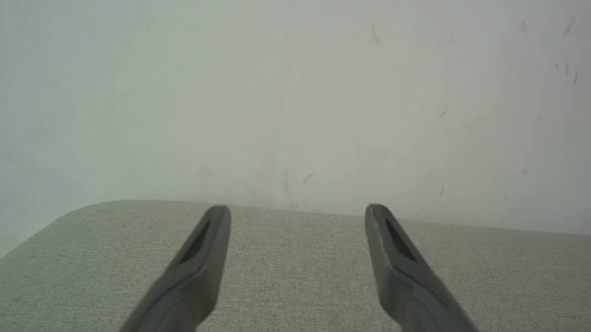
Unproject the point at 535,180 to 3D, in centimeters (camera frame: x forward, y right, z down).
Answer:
(54.6, 39.2, 2.4)

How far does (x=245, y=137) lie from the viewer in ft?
1.905

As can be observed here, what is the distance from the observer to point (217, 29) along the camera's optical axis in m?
0.517

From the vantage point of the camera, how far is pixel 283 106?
0.551 m

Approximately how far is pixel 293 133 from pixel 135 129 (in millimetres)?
271

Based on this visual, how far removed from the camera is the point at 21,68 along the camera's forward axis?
22.88 inches

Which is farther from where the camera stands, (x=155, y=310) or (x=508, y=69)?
(x=508, y=69)

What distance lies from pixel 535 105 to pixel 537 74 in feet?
0.153

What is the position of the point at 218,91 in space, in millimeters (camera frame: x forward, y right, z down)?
(555, -121, -117)

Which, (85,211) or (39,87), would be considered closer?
(85,211)

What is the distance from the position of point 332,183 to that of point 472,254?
10.48 inches

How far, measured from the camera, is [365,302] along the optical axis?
0.973 ft

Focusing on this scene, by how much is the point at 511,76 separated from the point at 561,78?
0.237 feet

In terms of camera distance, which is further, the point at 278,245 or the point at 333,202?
the point at 333,202

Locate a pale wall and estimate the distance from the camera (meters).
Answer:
(313, 61), 0.517 meters

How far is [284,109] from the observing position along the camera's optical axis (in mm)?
552

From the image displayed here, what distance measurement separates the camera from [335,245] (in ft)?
1.267

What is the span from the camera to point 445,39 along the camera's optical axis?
481mm
